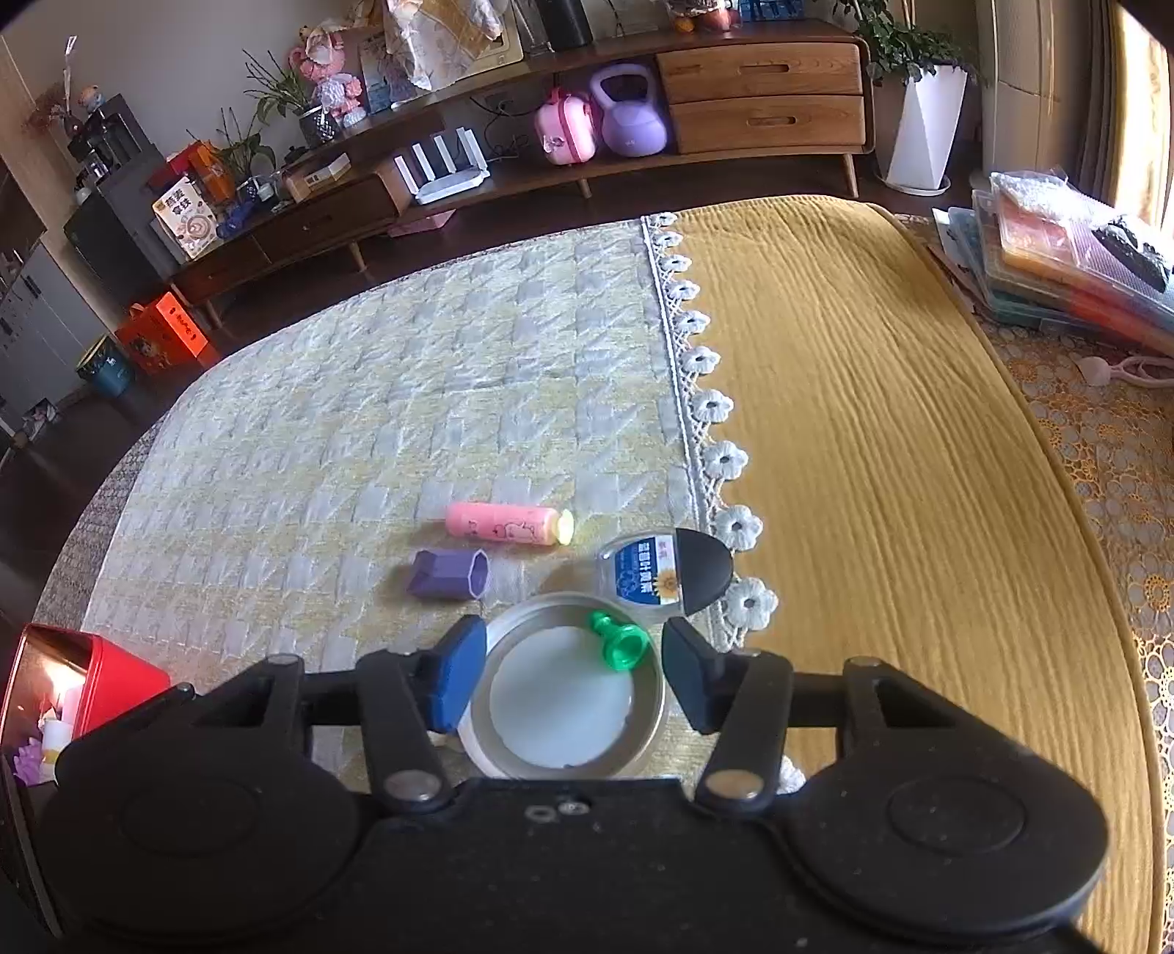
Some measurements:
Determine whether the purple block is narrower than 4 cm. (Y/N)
Y

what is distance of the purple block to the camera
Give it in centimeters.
22.9 cm

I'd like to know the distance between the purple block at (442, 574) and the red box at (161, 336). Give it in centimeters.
234.4 cm

